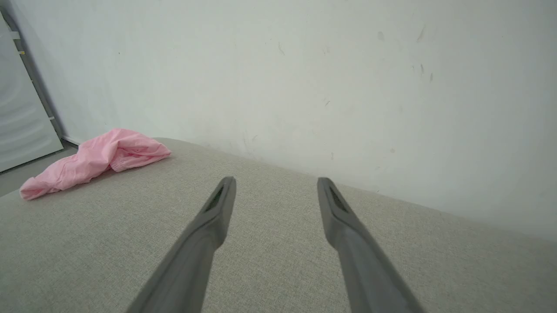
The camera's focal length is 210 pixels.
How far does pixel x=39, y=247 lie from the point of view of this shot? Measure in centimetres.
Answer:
about 26.2 cm
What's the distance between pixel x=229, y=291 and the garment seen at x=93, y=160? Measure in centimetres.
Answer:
about 35.6 cm
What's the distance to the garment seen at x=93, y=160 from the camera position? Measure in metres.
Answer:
about 0.382 m
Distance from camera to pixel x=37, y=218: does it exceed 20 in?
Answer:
no
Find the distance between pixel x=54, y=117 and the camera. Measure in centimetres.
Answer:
about 143.7 cm
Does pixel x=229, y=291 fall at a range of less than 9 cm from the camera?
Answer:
no
